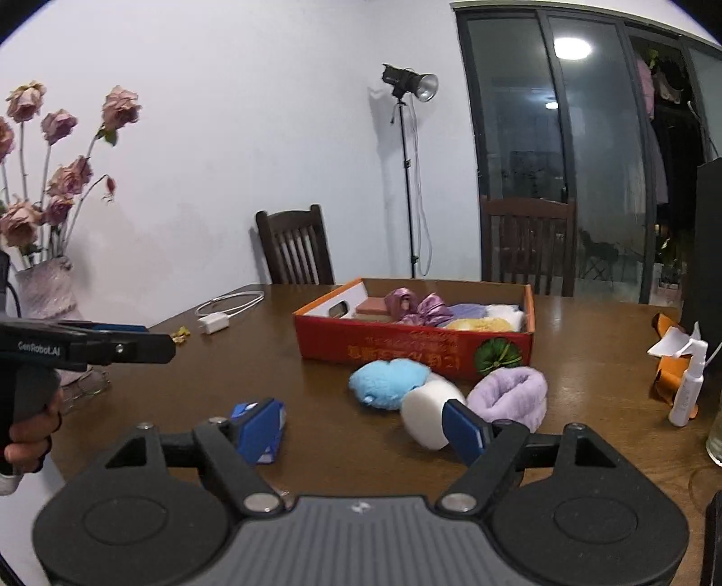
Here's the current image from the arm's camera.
[INFO] the surface at (217, 450) z-depth: 3.0 inches
[INFO] depth to the surface at (393, 432): 13.0 inches
[INFO] measured depth of the surface at (335, 248): 62.9 inches
[INFO] depth of the surface at (365, 284): 26.5 inches
[INFO] Euclidean distance the surface at (399, 302) to the surface at (365, 284): 6.6 inches
